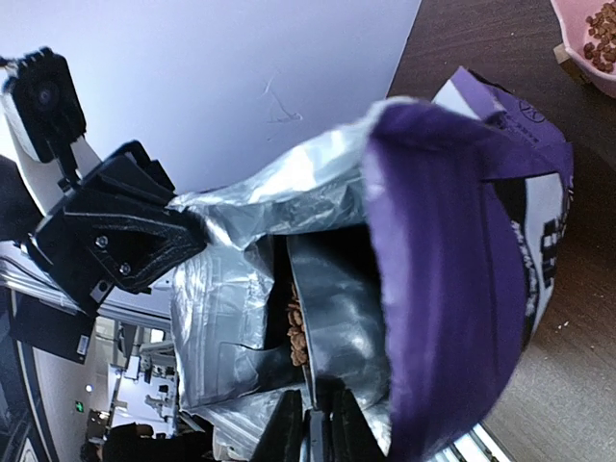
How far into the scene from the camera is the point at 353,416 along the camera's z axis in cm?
7.1

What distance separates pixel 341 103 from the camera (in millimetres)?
611

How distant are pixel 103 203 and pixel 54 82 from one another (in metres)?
0.068

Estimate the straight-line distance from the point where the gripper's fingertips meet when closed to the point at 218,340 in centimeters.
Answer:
8.8

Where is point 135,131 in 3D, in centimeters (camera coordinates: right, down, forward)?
(-33.2, -18.2, 53.2)

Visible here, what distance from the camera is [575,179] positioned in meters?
0.224

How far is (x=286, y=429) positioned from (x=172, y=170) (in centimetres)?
59.6

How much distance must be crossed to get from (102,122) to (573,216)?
27.96 inches

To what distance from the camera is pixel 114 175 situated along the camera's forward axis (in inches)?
5.91

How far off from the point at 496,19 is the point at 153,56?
0.562 metres

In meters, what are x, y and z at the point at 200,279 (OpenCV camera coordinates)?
(-0.055, 0.025, 0.153)

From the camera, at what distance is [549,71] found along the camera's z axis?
0.259 metres

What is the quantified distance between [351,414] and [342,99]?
61.6 cm

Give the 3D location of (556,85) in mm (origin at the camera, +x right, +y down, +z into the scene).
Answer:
(253, -149, 250)

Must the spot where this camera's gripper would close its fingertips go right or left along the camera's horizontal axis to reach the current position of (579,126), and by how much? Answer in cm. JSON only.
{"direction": "right", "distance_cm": 24.7}

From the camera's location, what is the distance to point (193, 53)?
1.660ft

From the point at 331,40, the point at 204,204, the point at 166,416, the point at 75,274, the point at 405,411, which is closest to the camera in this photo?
the point at 405,411

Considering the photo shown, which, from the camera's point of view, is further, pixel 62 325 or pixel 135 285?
pixel 62 325

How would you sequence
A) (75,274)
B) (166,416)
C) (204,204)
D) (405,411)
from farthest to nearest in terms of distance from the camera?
(166,416)
(75,274)
(204,204)
(405,411)

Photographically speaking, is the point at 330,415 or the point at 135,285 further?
the point at 135,285

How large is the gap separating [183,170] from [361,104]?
374 millimetres

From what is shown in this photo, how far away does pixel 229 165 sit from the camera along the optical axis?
0.604m

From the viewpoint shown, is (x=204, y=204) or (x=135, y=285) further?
(x=135, y=285)

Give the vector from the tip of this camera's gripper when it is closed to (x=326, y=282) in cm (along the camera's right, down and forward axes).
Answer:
(0.3, -3.5, 2.4)

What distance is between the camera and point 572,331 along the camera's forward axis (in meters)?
0.198

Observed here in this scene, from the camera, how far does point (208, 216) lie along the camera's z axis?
0.415 feet

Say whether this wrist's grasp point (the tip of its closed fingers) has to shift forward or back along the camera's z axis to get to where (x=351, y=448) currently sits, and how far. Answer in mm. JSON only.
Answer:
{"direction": "back", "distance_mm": 33}
